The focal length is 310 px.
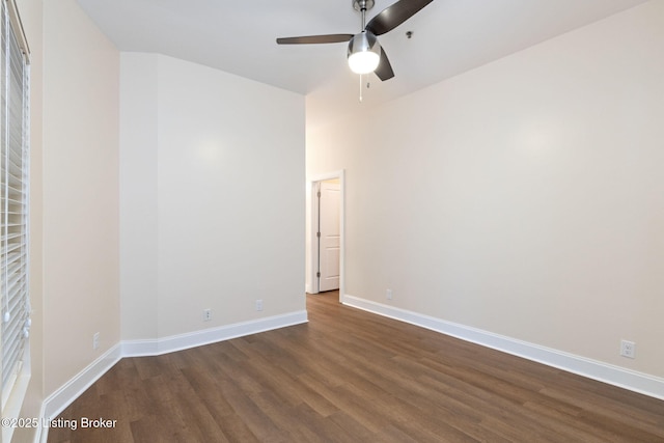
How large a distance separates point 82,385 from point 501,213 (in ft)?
13.2

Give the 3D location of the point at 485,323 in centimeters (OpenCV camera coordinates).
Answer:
(164, 109, 335)

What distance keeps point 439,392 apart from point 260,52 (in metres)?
3.42

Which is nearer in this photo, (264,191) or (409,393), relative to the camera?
(409,393)

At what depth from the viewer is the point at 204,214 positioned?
11.1 ft

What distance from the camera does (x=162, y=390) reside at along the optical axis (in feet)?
7.98

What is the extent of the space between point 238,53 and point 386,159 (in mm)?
2284

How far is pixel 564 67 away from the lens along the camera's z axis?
2791 mm

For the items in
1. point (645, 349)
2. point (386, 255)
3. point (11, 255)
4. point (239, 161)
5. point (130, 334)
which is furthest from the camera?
point (386, 255)

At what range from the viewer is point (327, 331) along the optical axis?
375cm

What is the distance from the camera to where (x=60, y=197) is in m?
2.25

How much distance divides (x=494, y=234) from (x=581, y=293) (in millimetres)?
877

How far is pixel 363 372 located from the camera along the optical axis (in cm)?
272

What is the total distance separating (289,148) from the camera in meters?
4.03

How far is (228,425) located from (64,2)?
3.21 m

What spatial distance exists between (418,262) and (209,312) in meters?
2.56

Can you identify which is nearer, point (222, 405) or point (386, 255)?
point (222, 405)

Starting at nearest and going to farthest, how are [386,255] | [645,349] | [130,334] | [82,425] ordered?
[82,425]
[645,349]
[130,334]
[386,255]

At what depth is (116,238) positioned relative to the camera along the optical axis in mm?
2941

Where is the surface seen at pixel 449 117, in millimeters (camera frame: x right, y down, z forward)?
(1379, -1215, 3666)

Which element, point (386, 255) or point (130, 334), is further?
point (386, 255)

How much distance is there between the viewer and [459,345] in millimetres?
3330

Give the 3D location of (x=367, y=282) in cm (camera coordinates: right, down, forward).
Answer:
(53, 91, 468)
